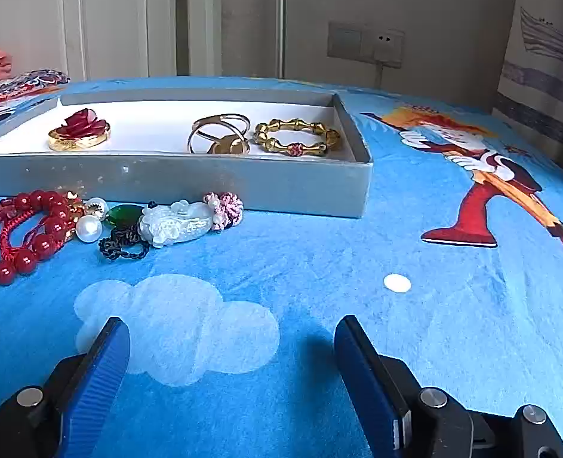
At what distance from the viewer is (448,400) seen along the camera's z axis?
7.3 cm

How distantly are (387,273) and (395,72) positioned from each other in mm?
749

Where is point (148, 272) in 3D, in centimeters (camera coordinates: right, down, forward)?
(-5.7, 1.9, 15.3)

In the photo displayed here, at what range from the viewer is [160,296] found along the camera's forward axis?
142mm

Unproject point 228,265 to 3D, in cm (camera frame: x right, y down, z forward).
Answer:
(-2.3, 1.6, 16.1)

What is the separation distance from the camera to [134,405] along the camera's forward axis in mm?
99

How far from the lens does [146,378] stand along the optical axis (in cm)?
10.8

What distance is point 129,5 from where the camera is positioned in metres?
0.788

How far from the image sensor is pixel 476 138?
37.9cm

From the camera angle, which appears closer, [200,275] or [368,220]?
[200,275]

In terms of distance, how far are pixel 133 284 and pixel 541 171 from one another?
38.9 centimetres

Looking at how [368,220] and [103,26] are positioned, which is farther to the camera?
[103,26]

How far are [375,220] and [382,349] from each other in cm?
9.1

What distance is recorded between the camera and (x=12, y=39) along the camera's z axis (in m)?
0.910

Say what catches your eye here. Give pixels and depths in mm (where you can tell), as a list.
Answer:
- red bead bracelet (15, 235)
- grey tray (159, 179): 190 mm

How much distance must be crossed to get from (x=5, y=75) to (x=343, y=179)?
1.353 meters

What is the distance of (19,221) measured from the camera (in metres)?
0.173

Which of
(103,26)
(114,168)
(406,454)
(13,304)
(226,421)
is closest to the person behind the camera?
(406,454)
